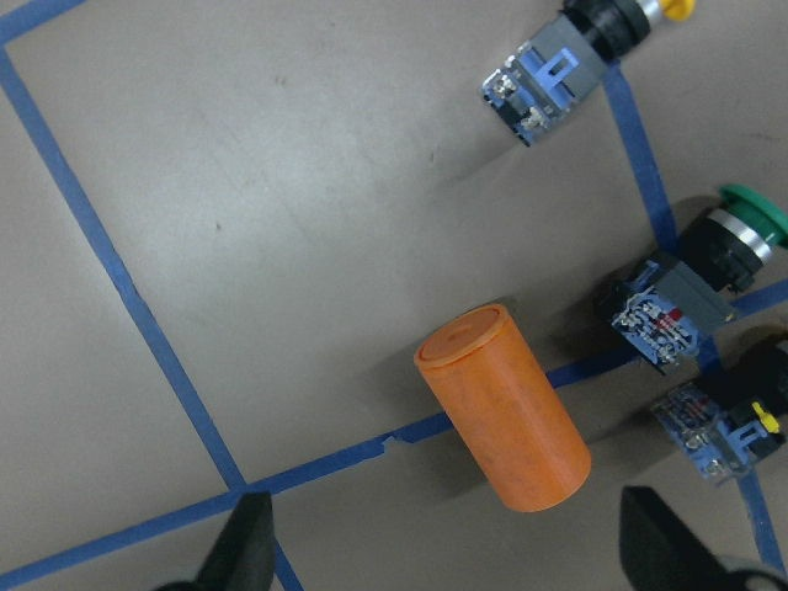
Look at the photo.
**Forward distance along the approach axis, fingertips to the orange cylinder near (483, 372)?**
Roughly 7.1 cm.

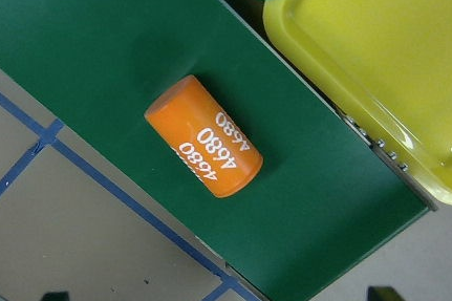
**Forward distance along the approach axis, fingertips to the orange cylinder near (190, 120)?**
Roughly 17.7 cm.

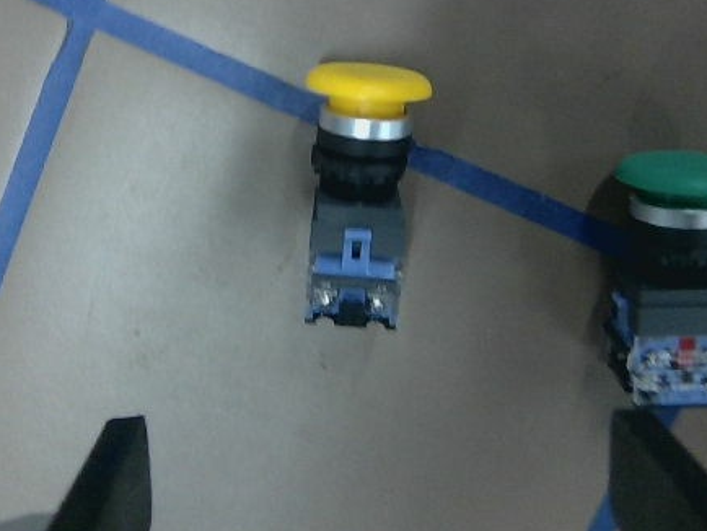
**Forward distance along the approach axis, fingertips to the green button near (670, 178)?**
Roughly 7.3 cm.

